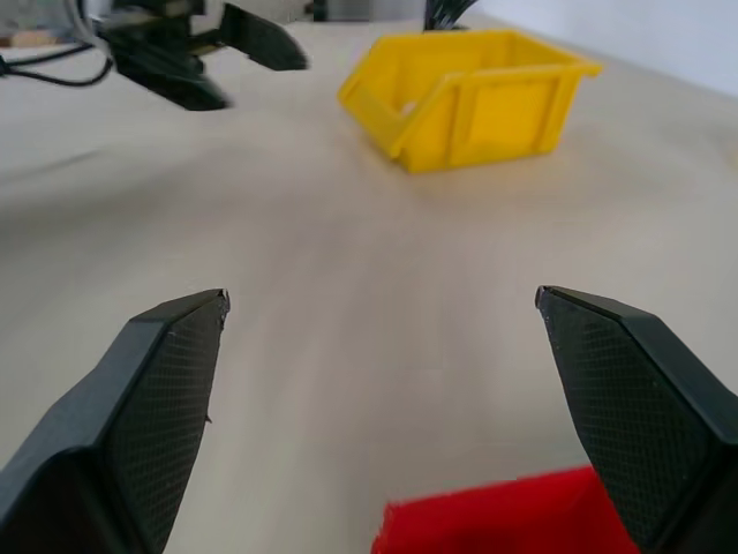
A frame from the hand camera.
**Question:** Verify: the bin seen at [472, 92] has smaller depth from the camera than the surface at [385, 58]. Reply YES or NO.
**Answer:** YES

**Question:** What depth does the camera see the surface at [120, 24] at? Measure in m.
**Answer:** Approximately 0.255 meters.

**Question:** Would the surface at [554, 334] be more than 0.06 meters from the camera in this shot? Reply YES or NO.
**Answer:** YES

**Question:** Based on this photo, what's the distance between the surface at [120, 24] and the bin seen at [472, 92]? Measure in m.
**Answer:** About 0.229 meters apart.

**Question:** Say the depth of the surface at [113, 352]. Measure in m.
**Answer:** The camera is 0.068 meters from the surface at [113, 352].

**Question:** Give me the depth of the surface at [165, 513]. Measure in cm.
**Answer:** 6.8 centimeters or so.

